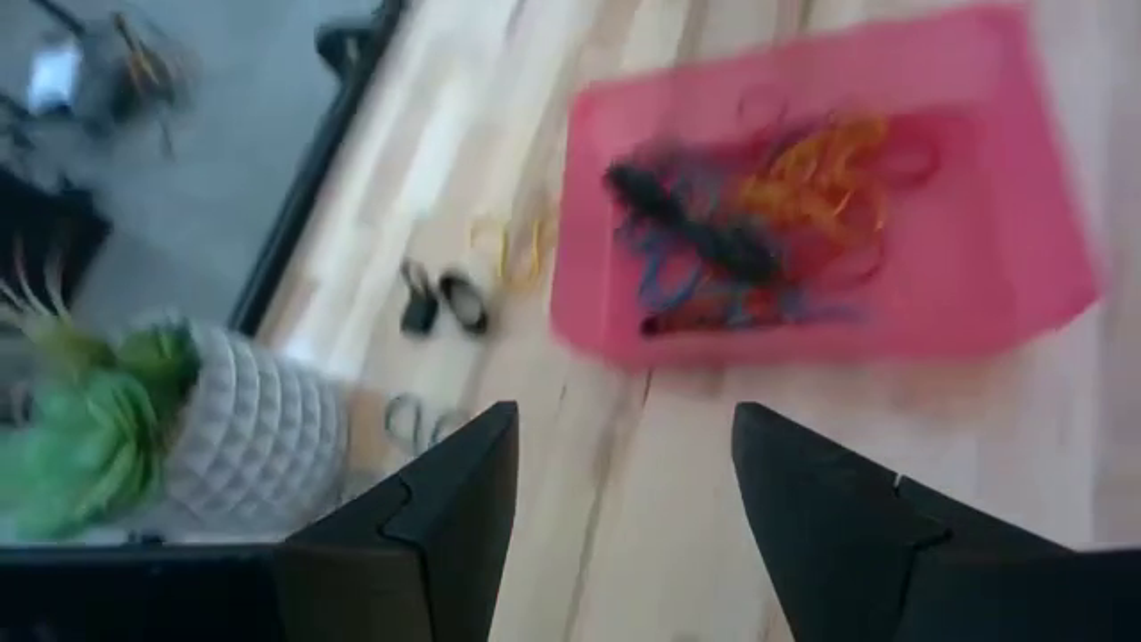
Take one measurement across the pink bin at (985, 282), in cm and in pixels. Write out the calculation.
Physical size ≈ 18.8 cm
Edges: (782, 46), (834, 360)
Size in the image = √((834 − 782)² + (360 − 46)²) = 318 px
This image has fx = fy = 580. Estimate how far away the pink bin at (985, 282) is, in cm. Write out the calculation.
Depth = focal length × physical size ÷ size in the image = 580 × 18.8 ÷ 318 = 34.3 cm
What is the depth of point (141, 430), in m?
0.313
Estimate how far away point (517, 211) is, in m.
0.454
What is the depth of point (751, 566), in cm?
30.7
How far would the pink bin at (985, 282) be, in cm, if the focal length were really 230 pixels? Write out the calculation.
Depth = focal length × physical size ÷ size in the image = 230 × 18.8 ÷ 318 = 13.6 cm
